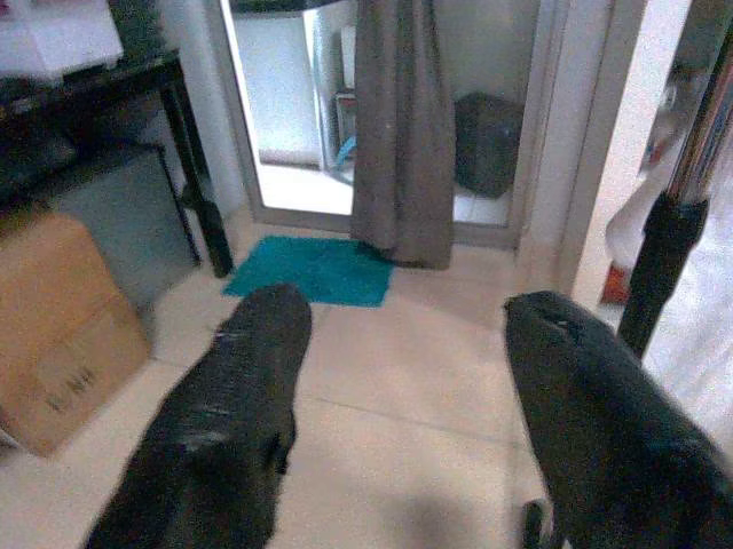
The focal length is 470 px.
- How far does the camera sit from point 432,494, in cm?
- Depth: 83.8 cm.
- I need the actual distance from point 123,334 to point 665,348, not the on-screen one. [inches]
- 39.5 in
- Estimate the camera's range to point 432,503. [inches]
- The depth is 32.6 in.
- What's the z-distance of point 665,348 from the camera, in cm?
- Approximately 41.5 cm.
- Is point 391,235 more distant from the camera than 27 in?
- Yes
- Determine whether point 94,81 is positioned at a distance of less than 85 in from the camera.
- Yes
